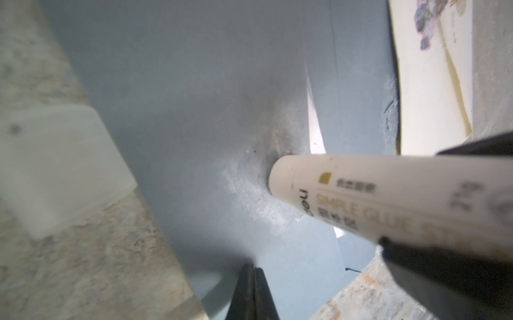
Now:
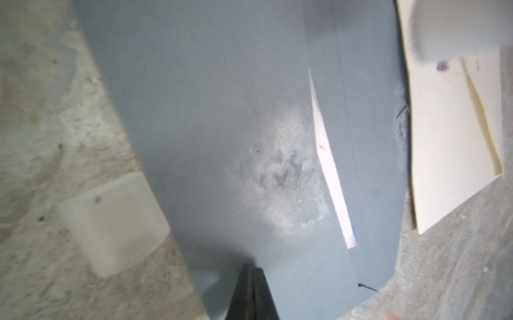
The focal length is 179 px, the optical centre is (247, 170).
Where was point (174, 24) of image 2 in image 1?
out of view
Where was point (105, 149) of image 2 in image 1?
[47, 79]
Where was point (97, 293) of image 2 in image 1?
[48, 267]
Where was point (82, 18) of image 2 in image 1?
out of view
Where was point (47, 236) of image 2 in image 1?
out of view
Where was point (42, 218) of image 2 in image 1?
out of view
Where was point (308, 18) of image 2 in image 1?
out of view
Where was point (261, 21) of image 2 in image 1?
out of view
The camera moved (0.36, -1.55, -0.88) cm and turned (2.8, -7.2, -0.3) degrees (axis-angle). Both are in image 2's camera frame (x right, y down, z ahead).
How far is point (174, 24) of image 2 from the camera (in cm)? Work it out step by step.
Same point in image 1: out of view, so can't triangulate
Depth by eye ~ 7.0 cm
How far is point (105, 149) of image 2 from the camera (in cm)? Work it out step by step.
Same point in image 1: (47, 79)
Lens distortion: small
With the camera's turn undone = (47, 79) rotated by (-2.8, 7.2, 0.3) degrees = (95, 99)
Shift in y = 99 - 149 = -50 px
Pixels from centre = 99 - 170 = -71 px
Depth = (focal length * move down - pixels from centre * move ahead) / shift = (179 * (-1.55) - (-71) * (-0.88)) / (-50) = (-277.45 - 62.48) / (-50) = -339.93 / (-50) = 6.8 cm
